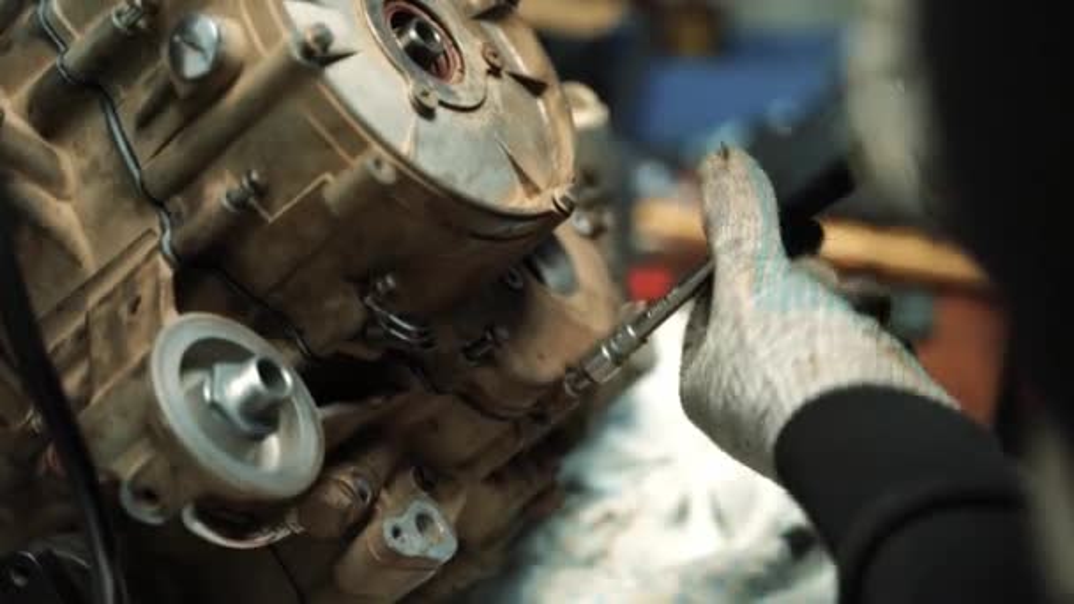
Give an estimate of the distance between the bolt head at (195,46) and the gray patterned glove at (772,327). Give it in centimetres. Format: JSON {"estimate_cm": 28.1}
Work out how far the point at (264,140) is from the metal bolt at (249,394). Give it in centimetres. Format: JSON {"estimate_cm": 12.2}
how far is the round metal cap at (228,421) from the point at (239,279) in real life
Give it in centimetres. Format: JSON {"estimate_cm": 10.5}
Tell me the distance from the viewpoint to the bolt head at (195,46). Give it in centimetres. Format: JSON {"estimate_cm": 97.1}
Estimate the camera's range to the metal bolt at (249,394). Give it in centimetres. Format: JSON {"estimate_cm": 92.8}
